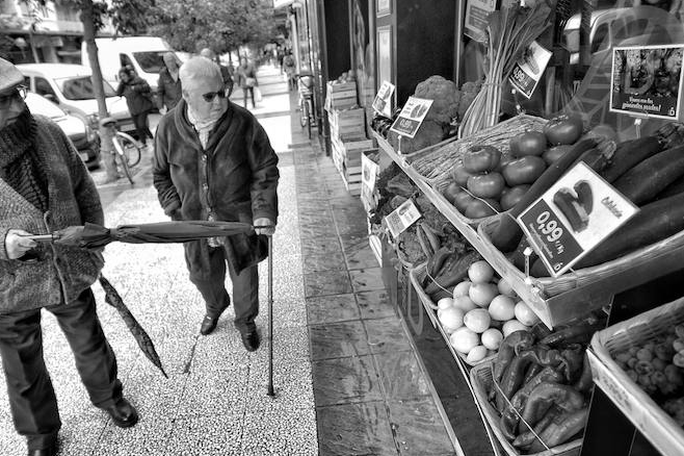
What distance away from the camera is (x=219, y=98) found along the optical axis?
257cm

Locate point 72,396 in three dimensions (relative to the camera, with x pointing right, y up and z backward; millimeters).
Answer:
(-1854, -1152, -2767)

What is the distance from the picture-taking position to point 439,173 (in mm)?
2430

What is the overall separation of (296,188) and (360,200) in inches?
47.7

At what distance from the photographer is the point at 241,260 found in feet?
9.59

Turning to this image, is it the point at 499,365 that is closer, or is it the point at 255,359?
the point at 499,365

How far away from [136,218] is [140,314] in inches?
106

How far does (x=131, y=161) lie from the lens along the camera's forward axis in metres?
9.17

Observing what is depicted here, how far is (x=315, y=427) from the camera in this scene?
2.51 meters

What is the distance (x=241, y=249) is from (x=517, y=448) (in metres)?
1.94

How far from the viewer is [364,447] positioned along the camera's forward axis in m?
2.39

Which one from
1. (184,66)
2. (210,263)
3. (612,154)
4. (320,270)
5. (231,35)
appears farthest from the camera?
(231,35)

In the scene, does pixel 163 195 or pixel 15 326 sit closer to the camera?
pixel 15 326

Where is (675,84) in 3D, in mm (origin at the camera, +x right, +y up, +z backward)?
(1201, 520, -1680)

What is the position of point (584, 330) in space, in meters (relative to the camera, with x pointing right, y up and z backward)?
(0.99, -0.42, -1.86)

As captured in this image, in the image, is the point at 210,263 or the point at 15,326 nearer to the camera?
the point at 15,326

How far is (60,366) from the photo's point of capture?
120 inches

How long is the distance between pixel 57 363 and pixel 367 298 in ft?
8.34

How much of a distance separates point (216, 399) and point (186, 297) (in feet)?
4.71

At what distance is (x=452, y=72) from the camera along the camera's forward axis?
3.84 meters

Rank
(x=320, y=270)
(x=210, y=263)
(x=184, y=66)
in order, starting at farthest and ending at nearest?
(x=320, y=270) > (x=210, y=263) > (x=184, y=66)

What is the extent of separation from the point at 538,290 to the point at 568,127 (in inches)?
33.9

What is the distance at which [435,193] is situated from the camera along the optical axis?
226 centimetres
